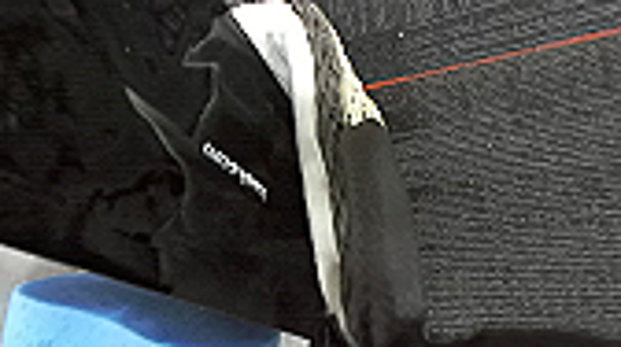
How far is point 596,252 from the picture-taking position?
22.0 centimetres

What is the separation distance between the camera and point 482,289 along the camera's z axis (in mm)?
243

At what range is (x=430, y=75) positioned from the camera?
0.281 m

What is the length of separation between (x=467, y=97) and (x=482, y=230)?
10.9 cm

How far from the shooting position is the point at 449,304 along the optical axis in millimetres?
250

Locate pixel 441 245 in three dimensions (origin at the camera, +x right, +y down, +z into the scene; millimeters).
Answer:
(113, 56, 259)

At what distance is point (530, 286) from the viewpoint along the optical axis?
232 millimetres

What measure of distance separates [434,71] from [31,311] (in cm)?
37.7

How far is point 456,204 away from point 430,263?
0.171ft

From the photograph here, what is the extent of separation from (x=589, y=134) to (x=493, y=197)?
0.078m

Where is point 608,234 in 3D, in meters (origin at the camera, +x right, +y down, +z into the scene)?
(0.210, 0.040, 0.219)

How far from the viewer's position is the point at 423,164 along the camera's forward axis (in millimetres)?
273

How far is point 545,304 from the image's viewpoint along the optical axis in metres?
0.227

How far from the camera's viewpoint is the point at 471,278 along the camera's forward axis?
0.811 feet
